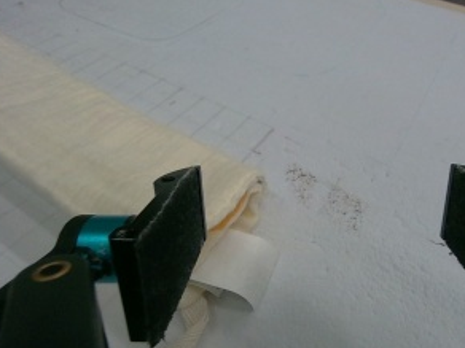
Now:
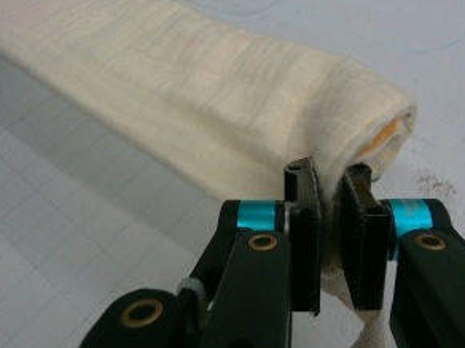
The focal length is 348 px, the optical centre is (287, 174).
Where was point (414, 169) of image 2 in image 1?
[285, 163]
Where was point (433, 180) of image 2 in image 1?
[299, 172]
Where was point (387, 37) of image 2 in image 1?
[278, 63]
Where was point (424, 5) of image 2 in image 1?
[312, 41]
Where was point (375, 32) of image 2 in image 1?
[268, 59]
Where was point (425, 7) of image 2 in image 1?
[313, 42]
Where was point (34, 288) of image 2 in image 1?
out of view
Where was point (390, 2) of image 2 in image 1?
[285, 37]
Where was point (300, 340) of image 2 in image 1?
hidden
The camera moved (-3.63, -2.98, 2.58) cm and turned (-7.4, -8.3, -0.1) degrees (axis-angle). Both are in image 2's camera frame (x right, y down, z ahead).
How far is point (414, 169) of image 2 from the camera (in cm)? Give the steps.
Match in image 1: (285, 163)
Lens distortion: small
Without the rotation = (285, 163) rotated by (7.4, 8.3, 0.1) degrees = (336, 117)
Disparity in x = 336 - 414 = -78 px
Pixels from centre = 336 - 287 = 49 px
Depth = (focal length * move right - pixels from centre * move ahead) / disparity = (348 * (-3.63) - 49 * 2.58) / (-78) = (-1263.24 - 126.42) / (-78) = -1389.66 / (-78) = 17.8 cm
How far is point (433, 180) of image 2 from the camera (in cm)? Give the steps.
Match in image 1: (299, 172)
Lens distortion: small
Without the rotation = (299, 172) rotated by (7.4, 8.3, 0.1) degrees = (351, 126)
Disparity in x = 351 - 433 = -82 px
Pixels from centre = 351 - 287 = 64 px
Depth = (focal length * move right - pixels from centre * move ahead) / disparity = (348 * (-3.63) - 64 * 2.58) / (-82) = (-1263.24 - 165.12) / (-82) = -1428.36 / (-82) = 17.4 cm
